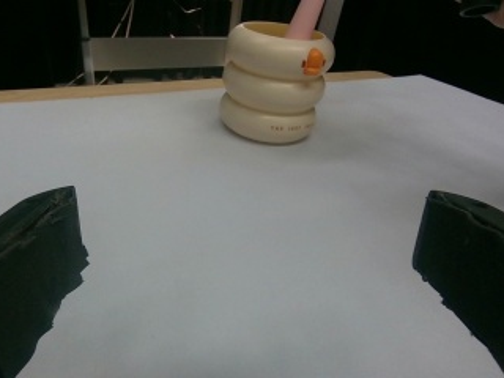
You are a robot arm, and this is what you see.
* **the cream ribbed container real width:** 9.7 centimetres
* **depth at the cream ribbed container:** 29.6 centimetres
